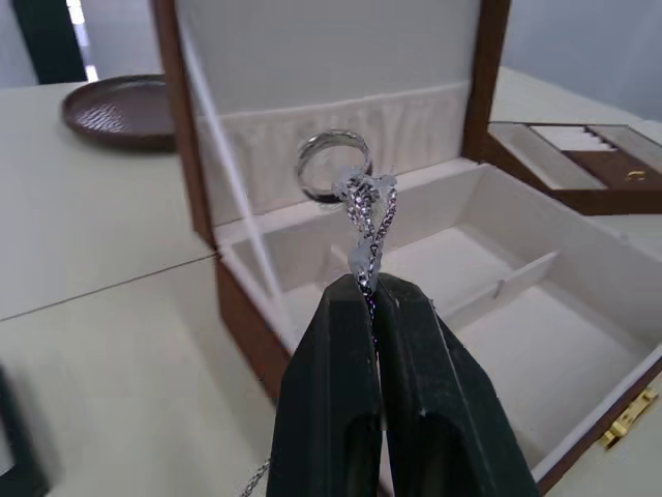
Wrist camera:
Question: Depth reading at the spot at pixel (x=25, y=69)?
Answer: ~663 mm

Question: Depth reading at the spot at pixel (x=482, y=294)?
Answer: ~248 mm

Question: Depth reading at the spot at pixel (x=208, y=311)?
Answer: ~254 mm

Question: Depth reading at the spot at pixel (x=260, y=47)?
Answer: ~211 mm

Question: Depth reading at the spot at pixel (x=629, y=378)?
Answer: ~172 mm

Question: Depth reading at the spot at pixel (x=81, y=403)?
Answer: ~205 mm

